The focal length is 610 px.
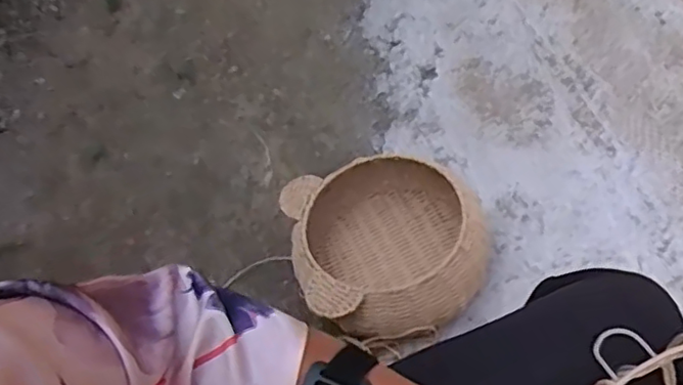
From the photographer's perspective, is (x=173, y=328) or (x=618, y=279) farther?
(x=618, y=279)

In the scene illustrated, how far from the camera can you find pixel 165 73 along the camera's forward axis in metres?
1.384

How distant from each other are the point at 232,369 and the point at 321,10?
1.367 meters

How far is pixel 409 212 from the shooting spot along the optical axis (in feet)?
3.528

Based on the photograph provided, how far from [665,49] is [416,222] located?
28.10 inches

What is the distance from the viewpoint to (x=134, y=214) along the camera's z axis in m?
1.192

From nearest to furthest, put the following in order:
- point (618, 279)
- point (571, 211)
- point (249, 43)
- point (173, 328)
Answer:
point (173, 328) < point (618, 279) < point (571, 211) < point (249, 43)

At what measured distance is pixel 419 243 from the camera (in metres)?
1.035

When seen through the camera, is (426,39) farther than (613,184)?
Yes

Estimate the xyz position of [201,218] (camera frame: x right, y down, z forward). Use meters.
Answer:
(-0.257, 0.048, 1.133)

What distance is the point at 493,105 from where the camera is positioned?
124.9cm

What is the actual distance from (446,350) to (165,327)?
23.4 centimetres

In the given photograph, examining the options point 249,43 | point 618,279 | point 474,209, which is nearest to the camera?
point 618,279

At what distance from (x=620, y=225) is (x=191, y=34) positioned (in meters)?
1.018

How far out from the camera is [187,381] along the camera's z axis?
1.104 feet

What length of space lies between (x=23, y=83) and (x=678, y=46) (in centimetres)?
144.0

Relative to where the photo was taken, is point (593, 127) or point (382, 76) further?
point (382, 76)

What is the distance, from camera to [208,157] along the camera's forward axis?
1.242 metres

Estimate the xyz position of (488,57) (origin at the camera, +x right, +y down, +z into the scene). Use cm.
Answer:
(31.8, -29.1, 133.3)

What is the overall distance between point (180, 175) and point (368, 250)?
0.428m

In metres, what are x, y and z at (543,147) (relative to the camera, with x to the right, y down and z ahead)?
(0.385, -0.085, 1.172)

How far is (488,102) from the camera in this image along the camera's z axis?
1258mm

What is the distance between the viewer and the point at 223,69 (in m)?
1.359
